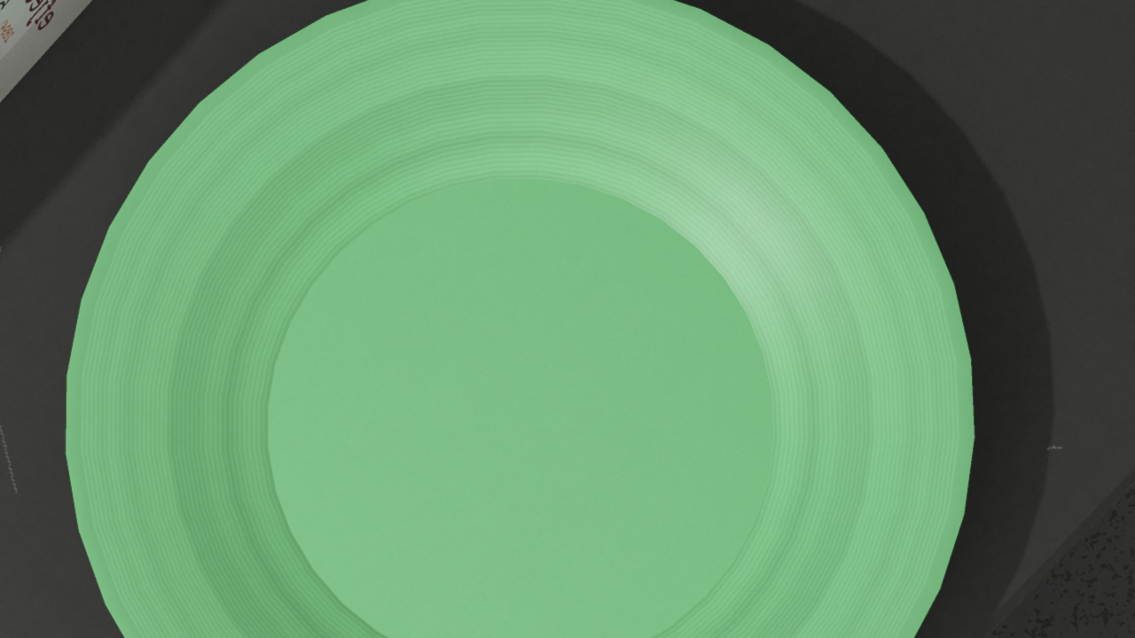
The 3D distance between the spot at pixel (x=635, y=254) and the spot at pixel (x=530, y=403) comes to 4.0 cm.
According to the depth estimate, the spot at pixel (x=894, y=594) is 76.2 cm from the camera.
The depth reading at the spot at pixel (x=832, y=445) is 77.9 cm.
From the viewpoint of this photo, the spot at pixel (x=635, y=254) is 79.3 cm away.
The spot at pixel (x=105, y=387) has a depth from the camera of 77.1 cm.
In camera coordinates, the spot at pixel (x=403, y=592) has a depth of 77.7 cm.
